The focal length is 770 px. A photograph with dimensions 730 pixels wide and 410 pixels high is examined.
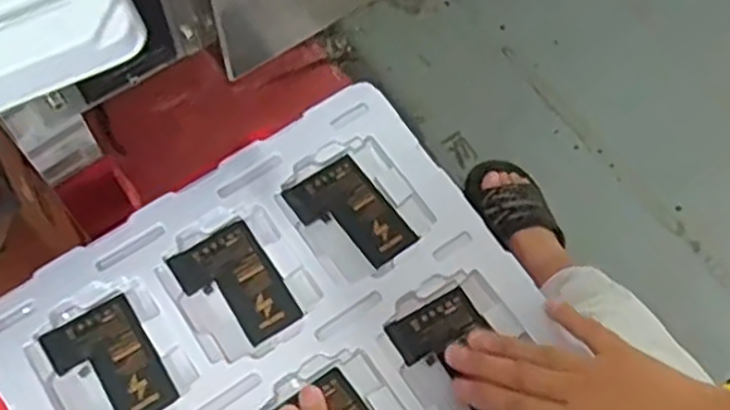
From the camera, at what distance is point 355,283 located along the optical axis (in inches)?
19.91

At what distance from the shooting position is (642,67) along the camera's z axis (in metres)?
1.189

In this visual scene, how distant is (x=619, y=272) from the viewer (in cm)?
106.9

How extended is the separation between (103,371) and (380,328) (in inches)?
6.90

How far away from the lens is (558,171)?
1.107 m

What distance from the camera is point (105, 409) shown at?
1.543 feet

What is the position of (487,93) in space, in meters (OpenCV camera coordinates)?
(0.185, -0.168, 1.171)

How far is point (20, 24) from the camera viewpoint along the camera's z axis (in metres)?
0.245

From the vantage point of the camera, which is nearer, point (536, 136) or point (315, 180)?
point (315, 180)

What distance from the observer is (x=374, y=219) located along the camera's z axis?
1.724 ft

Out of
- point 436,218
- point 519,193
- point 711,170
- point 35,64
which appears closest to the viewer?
point 35,64

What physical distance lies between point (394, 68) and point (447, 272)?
2.306ft

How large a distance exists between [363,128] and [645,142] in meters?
0.719

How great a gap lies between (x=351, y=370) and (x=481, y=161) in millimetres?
666

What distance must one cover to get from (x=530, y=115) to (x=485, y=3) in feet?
0.690

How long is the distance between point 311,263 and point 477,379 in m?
0.131

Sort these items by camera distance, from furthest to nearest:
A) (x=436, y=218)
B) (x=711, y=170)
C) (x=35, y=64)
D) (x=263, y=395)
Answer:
1. (x=711, y=170)
2. (x=436, y=218)
3. (x=263, y=395)
4. (x=35, y=64)

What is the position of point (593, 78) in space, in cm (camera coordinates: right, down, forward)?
(34.6, -19.2, 118.3)

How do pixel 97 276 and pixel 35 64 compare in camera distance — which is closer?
pixel 35 64

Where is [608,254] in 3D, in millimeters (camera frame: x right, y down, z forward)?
(335, 69, 1075)

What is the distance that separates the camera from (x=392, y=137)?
0.547 metres

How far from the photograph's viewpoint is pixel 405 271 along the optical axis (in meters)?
0.511

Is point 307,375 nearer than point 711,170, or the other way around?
point 307,375
